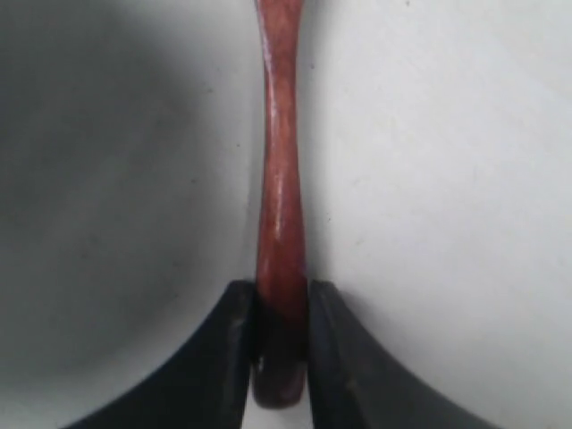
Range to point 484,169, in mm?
Somewhere near 141 mm.

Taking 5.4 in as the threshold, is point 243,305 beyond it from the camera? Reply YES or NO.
NO

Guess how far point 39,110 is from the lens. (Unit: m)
About 0.112 m from the camera.

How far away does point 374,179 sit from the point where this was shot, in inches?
Estimated at 5.3 in.

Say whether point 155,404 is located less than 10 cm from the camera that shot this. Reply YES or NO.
YES

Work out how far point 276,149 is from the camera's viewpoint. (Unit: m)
Close to 0.110 m.

